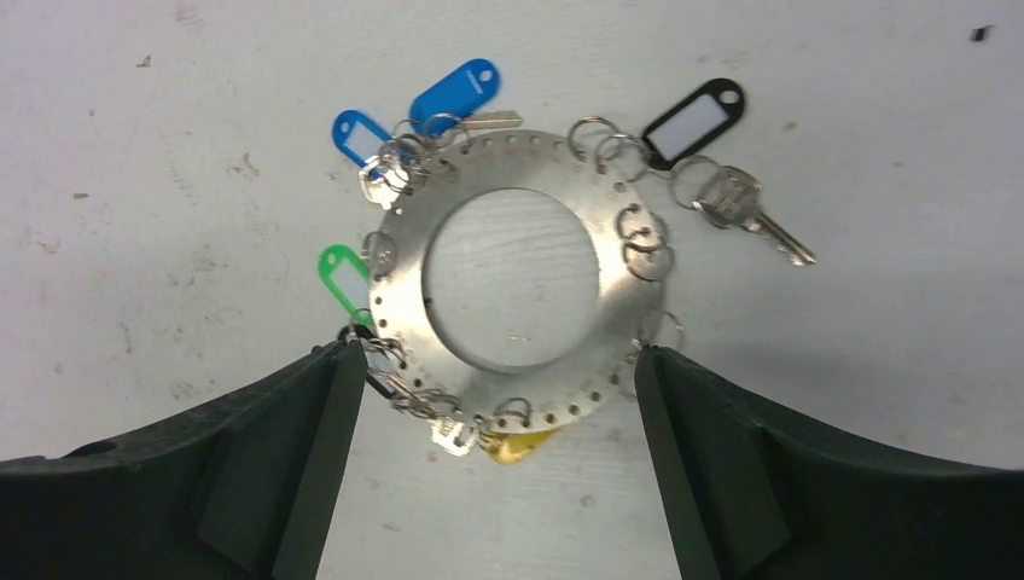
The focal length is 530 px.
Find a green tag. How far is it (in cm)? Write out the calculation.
Position in the image: (343, 268)
Endpoints: (325, 250), (369, 304)
Apparent size = √((369 − 325)² + (304 − 250)²) = 70 px
Actual size ≈ 3.8 cm
Depth = focal length × actual size ÷ apparent size = 530 × 3.8 ÷ 70 = 28.8 cm
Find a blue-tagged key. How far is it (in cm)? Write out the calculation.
Position in the image: (460, 93)
Endpoints: (415, 126), (495, 68)
Apparent size = √((495 − 415)² + (126 − 68)²) = 99 px
Actual size ≈ 4.7 cm
Depth = focal length × actual size ÷ apparent size = 530 × 4.7 ÷ 99 = 25.2 cm
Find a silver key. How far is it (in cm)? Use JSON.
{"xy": [731, 210], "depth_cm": 21.9}
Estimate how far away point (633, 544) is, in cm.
23.4
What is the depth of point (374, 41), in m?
0.264
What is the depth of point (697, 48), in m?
0.222
